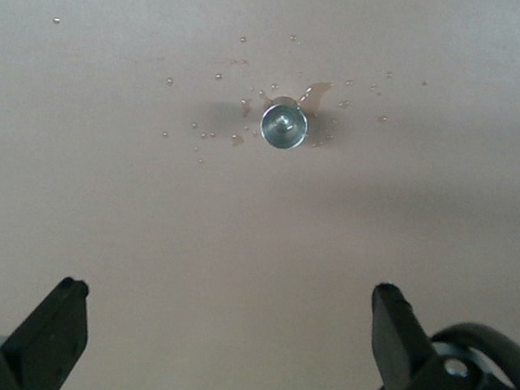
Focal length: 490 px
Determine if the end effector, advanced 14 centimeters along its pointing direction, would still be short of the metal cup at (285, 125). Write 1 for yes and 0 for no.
1
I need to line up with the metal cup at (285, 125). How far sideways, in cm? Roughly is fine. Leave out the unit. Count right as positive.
+4
